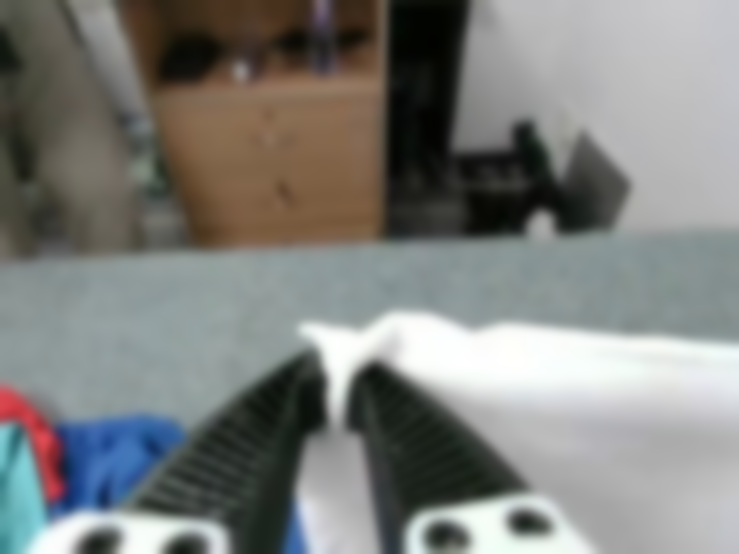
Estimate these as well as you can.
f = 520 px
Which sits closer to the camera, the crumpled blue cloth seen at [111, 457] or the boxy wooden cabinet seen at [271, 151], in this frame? Looks like the crumpled blue cloth.
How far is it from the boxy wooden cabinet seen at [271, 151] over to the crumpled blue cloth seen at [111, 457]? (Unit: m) They're about 0.92 meters apart.
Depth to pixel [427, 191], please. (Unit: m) Pixel [427, 191] sits about 1.63 meters away.
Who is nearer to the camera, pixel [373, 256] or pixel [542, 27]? Pixel [373, 256] is nearer the lens.
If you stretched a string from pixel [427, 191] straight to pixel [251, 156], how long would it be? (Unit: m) That's roughly 0.61 meters.
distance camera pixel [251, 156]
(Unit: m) Close to 1.24 meters.
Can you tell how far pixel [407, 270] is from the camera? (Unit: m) It's roughly 0.56 meters from the lens.
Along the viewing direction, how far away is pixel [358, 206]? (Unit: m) The depth is 1.33 meters.
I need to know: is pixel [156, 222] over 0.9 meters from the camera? Yes
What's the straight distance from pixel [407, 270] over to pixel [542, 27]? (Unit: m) Somewhere around 1.11 meters.
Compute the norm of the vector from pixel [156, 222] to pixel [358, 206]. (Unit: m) Approximately 0.71 meters.
